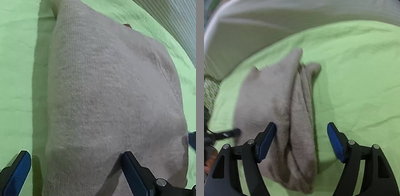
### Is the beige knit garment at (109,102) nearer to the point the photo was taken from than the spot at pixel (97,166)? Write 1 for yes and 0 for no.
0

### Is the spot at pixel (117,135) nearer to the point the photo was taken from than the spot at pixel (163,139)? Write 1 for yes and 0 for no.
1

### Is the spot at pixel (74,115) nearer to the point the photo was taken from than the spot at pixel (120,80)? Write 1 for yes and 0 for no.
1

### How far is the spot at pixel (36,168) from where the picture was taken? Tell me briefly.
Estimated at 3.9 inches.

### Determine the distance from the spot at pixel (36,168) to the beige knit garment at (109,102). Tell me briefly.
Around 3.2 inches, point to point.

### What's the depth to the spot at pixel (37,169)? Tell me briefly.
Roughly 3.9 inches.

